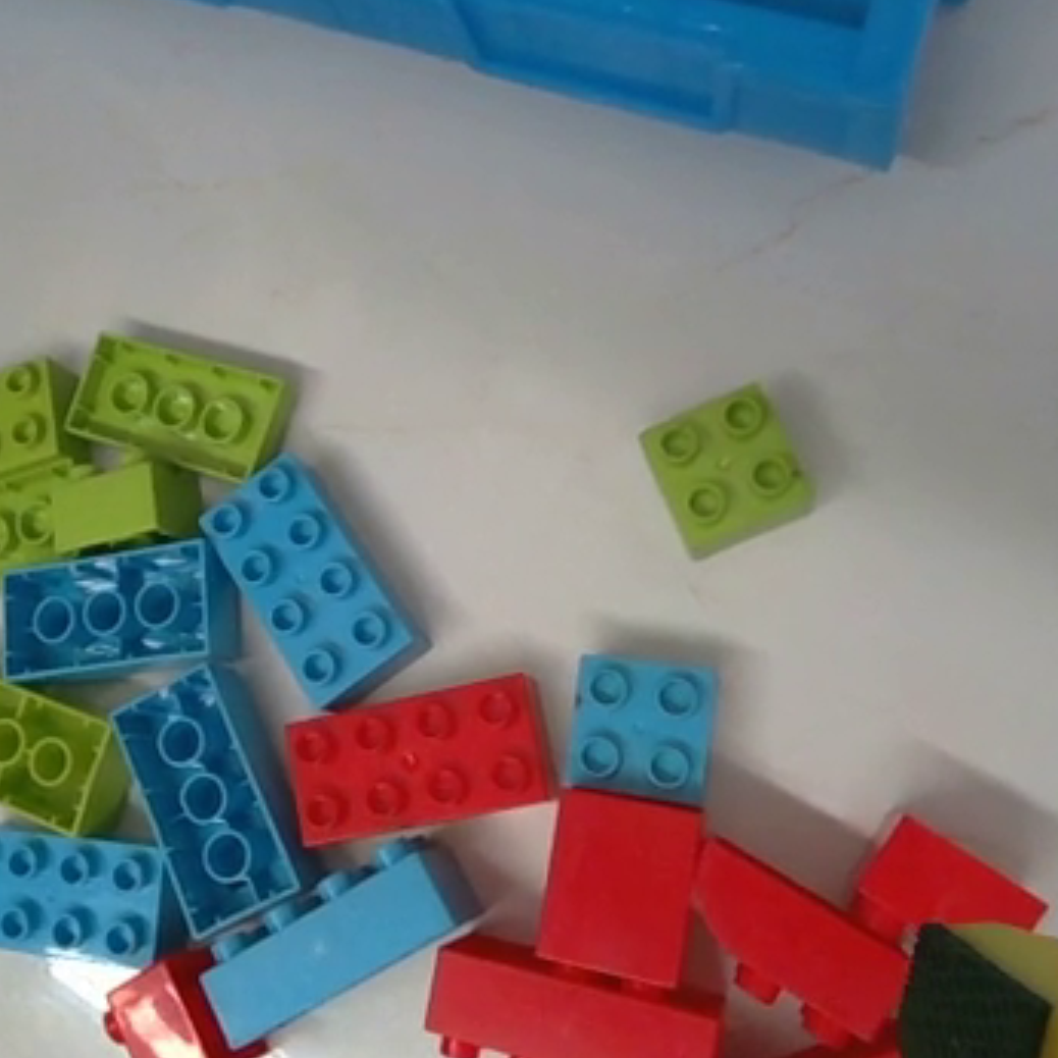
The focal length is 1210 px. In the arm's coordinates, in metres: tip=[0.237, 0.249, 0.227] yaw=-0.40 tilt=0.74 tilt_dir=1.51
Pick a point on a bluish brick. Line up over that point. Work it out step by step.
Bluish brick: at (337, 628)
Where the gripper would land: (627, 873)
Gap right in the picture ~ -0.072 m
Gap up in the picture ~ 0.060 m
Picture right, in the arm's axes = (cos(yaw), sin(yaw)) = (cos(-0.40), sin(-0.40)) = (0.921, -0.389)
Picture up, in the arm's axes = (-sin(yaw), cos(yaw)) = (0.389, 0.921)
Move = gap right * picture right + gap up * picture up = -0.072 * (0.921, -0.389) + 0.060 * (0.389, 0.921) = (-0.043, 0.083) m
New position = tip + move = (0.237, 0.249) + (-0.043, 0.083) = (0.194, 0.332) m
Length of the move = sqrt((-0.043)**2 + 0.083**2) = 0.093 m
Lined up before moving (within 0.02 m)? 0.093 >= 0.02, so no
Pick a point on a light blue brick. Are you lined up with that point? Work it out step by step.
Light blue brick: at (643, 713)
Where the gripper would land: (627, 873)
Gap right in the picture ~ 0.005 m
Gap up in the picture ~ 0.036 m
Picture right, in the arm's axes = (cos(yaw), sin(yaw)) = (cos(-0.40), sin(-0.40)) = (0.921, -0.389)
Picture up, in the arm's axes = (-sin(yaw), cos(yaw)) = (0.389, 0.921)
Move = gap right * picture right + gap up * picture up = 0.005 * (0.921, -0.389) + 0.036 * (0.389, 0.921) = (0.019, 0.031) m
New position = tip + move = (0.237, 0.249) + (0.019, 0.031) = (0.256, 0.280) m
Length of the move = sqrt(0.019**2 + 0.031**2) = 0.036 m
Lined up (within 0.02 m)? 0.036 >= 0.02, so no
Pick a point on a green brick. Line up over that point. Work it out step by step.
Green brick: at (726, 469)
Where the gripper would land: (627, 873)
Gap right in the picture ~ 0.027 m
Gap up in the picture ~ 0.093 m
Picture right, in the arm's axes = (cos(yaw), sin(yaw)) = (cos(-0.40), sin(-0.40)) = (0.921, -0.389)
Picture up, in the arm's axes = (-sin(yaw), cos(yaw)) = (0.389, 0.921)
Move = gap right * picture right + gap up * picture up = 0.027 * (0.921, -0.389) + 0.093 * (0.389, 0.921) = (0.061, 0.075) m
New position = tip + move = (0.237, 0.249) + (0.061, 0.075) = (0.298, 0.324) m
Length of the move = sqrt(0.061**2 + 0.075**2) = 0.097 m
Lined up before moving (within 0.02 m)? 0.097 >= 0.02, so no
